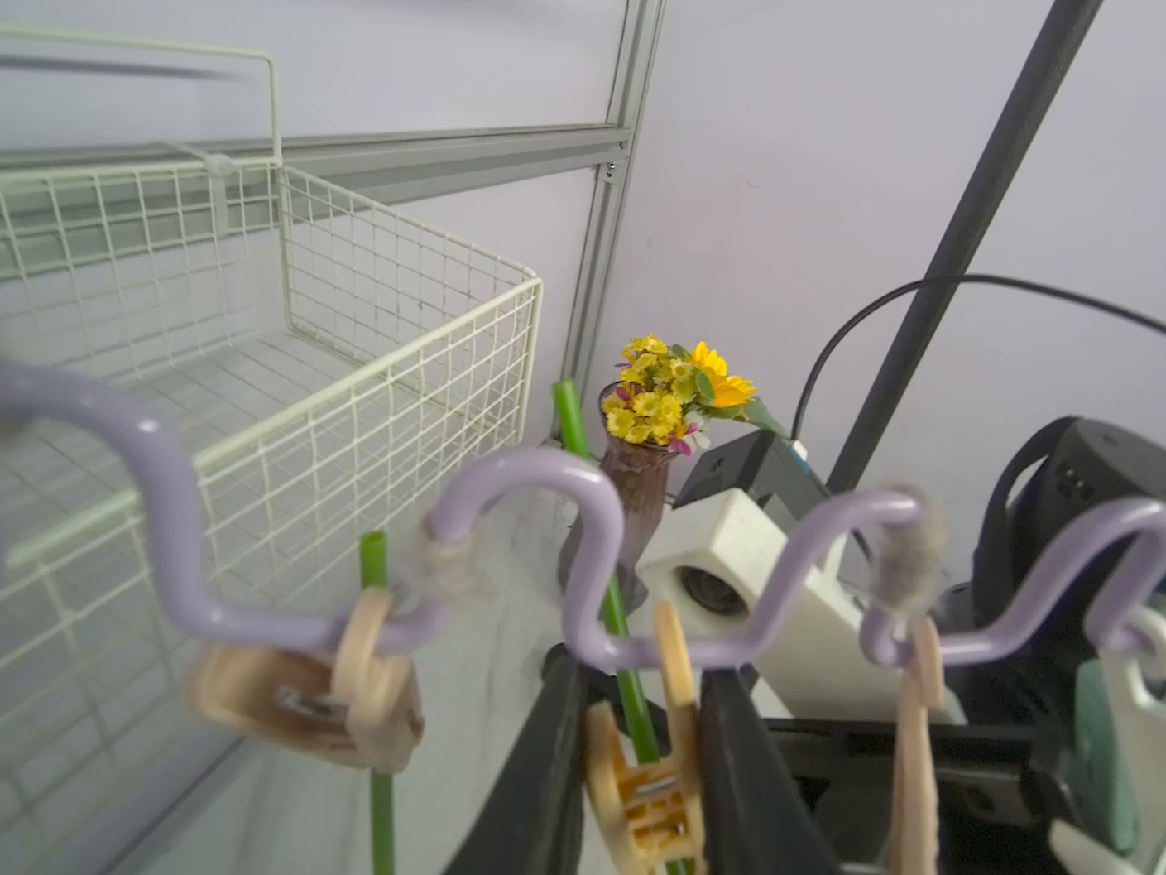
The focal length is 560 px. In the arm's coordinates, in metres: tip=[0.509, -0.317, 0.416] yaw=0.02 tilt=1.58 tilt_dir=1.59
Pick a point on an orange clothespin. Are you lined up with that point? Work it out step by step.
Orange clothespin: at (643, 800)
Spot straight below the gripper: (647, 686)
Error right in the picture ≈ 0.001 m
Error up in the picture ≈ -0.014 m
Picture right, in the arm's axes = (cos(yaw), sin(yaw)) = (cos(0.02), sin(0.02)) = (1.000, 0.020)
Picture up, in the arm's axes = (-sin(yaw), cos(yaw)) = (-0.020, 1.000)
Move = error right × picture right + error up × picture up = 0.001 × (1.000, 0.020) + (-0.014) × (-0.020, 1.000) = (0.001, -0.014) m
Target = tip + move = (0.509, -0.317) + (0.001, -0.014) = (0.510, -0.331) m
Length of the move = √(0.001² + (-0.014)²) = 0.014 m
Lined up (within 0.02 m)? 0.014 < 0.02, so yes
